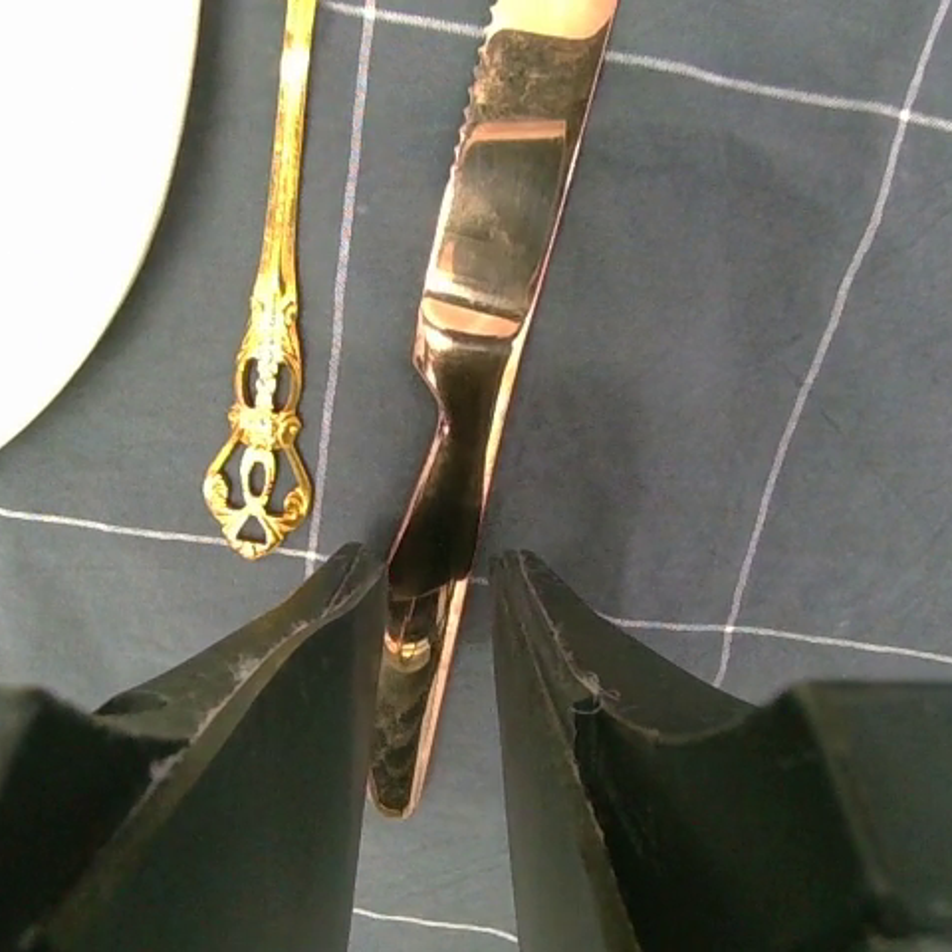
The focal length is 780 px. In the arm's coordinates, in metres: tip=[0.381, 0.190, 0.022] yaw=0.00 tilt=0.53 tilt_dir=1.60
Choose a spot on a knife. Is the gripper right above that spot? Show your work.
Knife: at (536, 74)
Going straight down, the gripper lands at: (436, 564)
Error right in the image ≈ 0.016 m
Error up in the image ≈ 0.086 m
Image right, in the arm's axes = (cos(yaw), sin(yaw)) = (cos(0.00), sin(0.00)) = (1.000, 0.000)
Image up, in the arm's axes = (-sin(yaw), cos(yaw)) = (0.000, 1.000)
Move = error right × image right + error up × image up = 0.016 × (1.000, 0.000) + 0.086 × (0.000, 1.000) = (0.016, 0.086) m
Goal = tip + move = (0.381, 0.190) + (0.016, 0.086) = (0.397, 0.276) m
Length of the move = √(0.016² + 0.086²) = 0.087 m
Lined up (within 0.02 m)? 0.087 ≥ 0.02, so no
